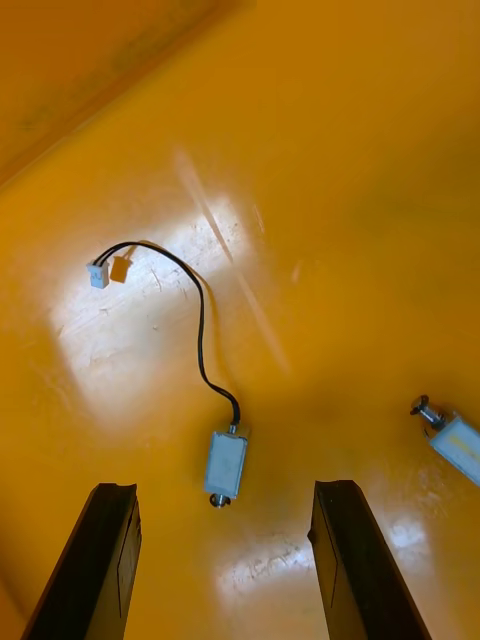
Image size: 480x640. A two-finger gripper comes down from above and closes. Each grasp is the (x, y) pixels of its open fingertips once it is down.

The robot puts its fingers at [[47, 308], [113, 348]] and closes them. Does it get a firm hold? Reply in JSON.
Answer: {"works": false, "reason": "misses"}

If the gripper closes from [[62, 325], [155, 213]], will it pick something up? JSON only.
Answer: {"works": false, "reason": "slips"}

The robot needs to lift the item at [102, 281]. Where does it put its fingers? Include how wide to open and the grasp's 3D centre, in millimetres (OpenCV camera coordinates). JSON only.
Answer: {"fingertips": [[68, 248], [147, 279]], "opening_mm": 29, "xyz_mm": [-40, -15, 127]}

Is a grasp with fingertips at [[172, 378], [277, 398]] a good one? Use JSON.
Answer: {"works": false, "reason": "misses"}

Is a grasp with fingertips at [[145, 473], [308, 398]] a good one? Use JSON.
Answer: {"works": true}

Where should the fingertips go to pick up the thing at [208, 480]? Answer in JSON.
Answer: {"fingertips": [[180, 442], [282, 462]]}

